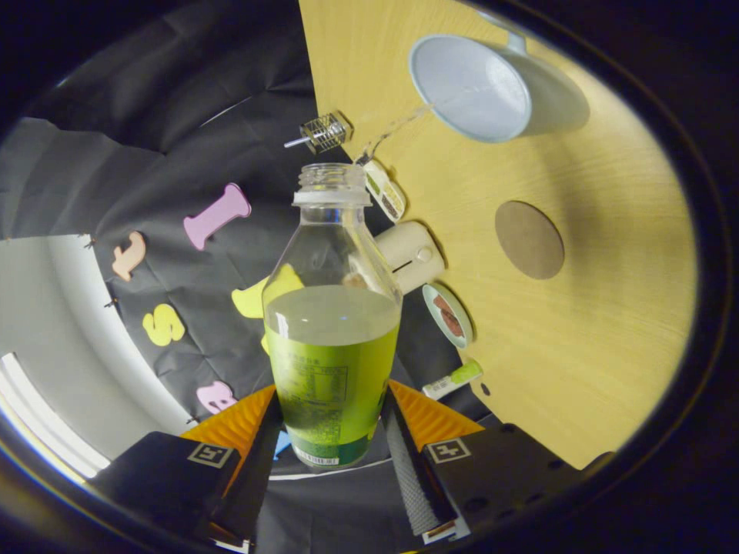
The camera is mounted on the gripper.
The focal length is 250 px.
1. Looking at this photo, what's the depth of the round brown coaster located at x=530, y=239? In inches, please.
10.1
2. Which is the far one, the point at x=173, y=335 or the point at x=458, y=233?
point at x=173, y=335
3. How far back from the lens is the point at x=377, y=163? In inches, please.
21.4
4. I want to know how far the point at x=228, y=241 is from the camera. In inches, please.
30.6
